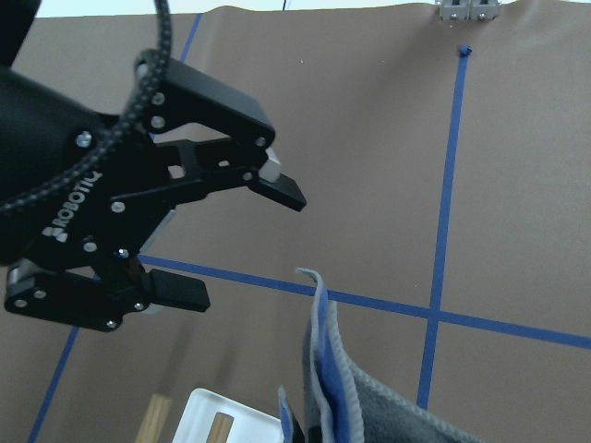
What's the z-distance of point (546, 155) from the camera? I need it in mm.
453 mm
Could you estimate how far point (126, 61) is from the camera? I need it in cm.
67.2 cm
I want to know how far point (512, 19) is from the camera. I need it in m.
0.526 m
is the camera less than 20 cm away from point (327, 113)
no
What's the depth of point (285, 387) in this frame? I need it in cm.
42.8 cm
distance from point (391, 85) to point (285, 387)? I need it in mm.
376 mm
